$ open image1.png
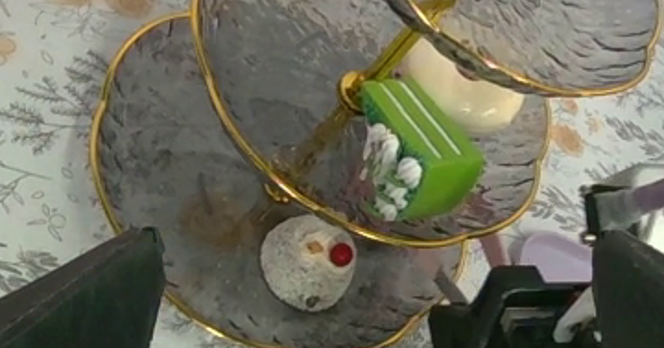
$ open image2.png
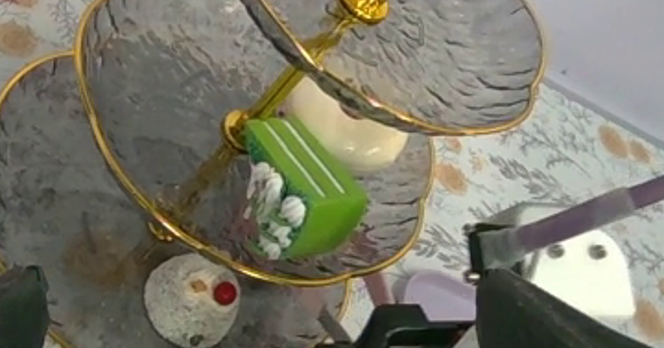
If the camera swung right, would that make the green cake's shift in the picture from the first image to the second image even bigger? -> Yes
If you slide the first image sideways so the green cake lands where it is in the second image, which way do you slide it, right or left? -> Left
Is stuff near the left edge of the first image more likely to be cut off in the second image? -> Yes
